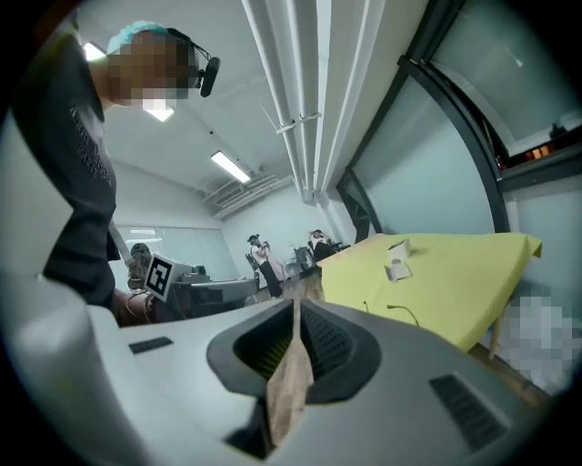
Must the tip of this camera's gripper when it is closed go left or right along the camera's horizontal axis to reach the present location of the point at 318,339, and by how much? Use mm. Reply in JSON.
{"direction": "right", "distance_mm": 23}

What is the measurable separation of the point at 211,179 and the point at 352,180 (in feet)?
10.47

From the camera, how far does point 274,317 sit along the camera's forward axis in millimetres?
82

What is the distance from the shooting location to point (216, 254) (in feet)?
10.72

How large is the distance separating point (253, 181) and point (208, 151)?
5.058 feet

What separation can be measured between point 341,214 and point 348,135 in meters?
1.94

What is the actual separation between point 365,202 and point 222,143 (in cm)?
278.1

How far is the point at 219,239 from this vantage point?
366.3 centimetres

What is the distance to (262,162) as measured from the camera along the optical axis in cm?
320.9

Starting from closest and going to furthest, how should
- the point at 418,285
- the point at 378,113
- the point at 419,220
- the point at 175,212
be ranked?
the point at 418,285
the point at 378,113
the point at 419,220
the point at 175,212

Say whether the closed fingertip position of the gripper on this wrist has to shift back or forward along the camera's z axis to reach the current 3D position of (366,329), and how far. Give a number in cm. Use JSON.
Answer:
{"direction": "back", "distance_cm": 4.9}

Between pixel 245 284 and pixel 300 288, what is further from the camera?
pixel 300 288

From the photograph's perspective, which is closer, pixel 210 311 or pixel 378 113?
pixel 210 311

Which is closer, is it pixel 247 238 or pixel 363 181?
pixel 363 181

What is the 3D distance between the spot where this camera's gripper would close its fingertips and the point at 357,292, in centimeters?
60.2

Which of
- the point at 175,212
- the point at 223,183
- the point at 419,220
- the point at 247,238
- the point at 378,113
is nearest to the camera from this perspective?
the point at 378,113

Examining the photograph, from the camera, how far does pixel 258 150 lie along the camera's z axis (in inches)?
107.42

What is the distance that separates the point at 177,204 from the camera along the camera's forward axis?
8.325 feet

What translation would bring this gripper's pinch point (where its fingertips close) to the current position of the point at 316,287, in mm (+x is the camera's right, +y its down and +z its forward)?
(438, 1161, 2644)

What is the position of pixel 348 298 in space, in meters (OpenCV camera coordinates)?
(0.241, 0.315, 0.569)

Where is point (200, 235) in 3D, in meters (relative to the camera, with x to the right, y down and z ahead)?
(-2.392, 0.131, 2.983)

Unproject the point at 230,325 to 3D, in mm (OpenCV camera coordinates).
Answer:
(-37, 53, 63)

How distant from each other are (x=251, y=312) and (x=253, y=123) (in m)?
2.80

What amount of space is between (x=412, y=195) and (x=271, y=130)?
8.538 ft

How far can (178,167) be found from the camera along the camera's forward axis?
2061 mm

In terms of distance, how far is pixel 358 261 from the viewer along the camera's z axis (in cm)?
94.5

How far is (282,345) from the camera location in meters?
0.09
